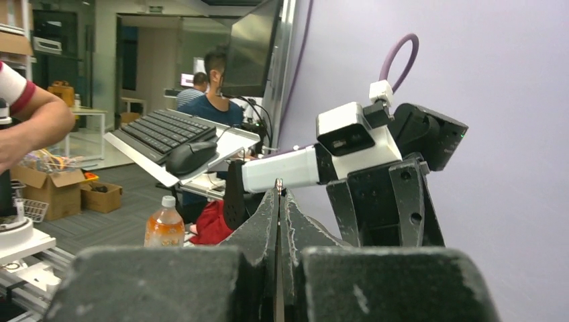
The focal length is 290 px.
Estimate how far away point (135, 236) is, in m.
2.331
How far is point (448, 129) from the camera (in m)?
0.284
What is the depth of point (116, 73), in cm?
480.0
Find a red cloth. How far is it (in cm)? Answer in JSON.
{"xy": [212, 228], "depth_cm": 90.6}
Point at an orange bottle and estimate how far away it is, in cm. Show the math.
Location: (164, 224)
Endpoints: (147, 221), (182, 221)
Size in pixels = 182 - 147 = 35 px
Real size ≈ 8.3 cm
Depth = focal length × real size / size in pixels = 290 × 8.3 / 35 = 68.8 cm
